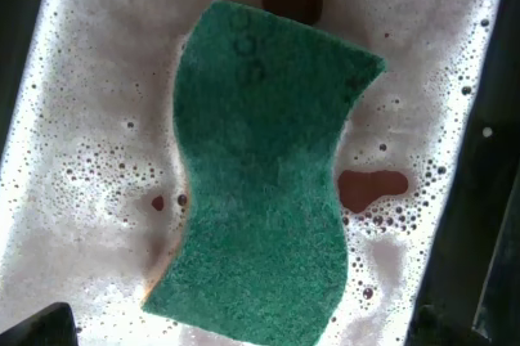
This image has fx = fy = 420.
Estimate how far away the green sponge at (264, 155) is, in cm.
14.6
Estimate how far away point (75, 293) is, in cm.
16.3
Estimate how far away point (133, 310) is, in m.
0.165
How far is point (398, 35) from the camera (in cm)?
16.7
